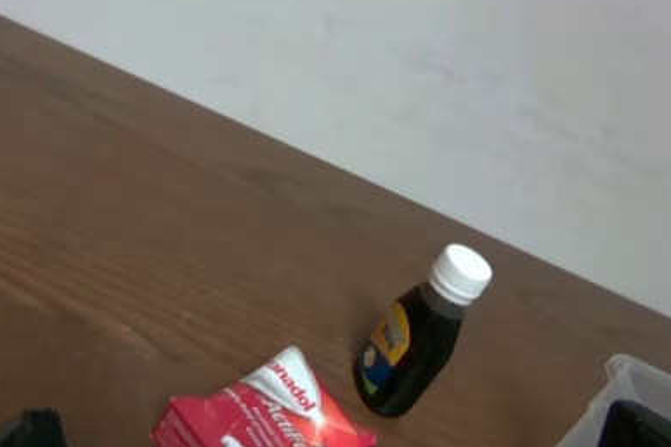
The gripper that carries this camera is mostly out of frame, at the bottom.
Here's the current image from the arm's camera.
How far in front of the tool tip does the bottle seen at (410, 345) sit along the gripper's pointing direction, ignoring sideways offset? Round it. 19cm
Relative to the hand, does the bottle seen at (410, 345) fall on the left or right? right
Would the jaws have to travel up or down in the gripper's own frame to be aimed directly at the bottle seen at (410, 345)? down
